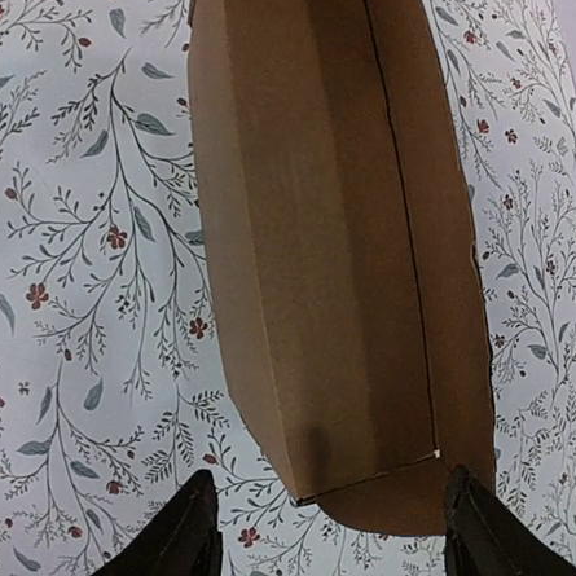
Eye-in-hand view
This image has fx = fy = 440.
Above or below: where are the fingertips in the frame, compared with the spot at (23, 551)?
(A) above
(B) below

(A) above

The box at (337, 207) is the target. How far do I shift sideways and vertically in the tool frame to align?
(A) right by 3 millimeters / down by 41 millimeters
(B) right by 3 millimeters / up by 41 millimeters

(B) right by 3 millimeters / up by 41 millimeters

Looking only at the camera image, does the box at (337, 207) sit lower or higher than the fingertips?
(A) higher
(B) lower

(A) higher

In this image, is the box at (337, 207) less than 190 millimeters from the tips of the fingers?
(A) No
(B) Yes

(B) Yes

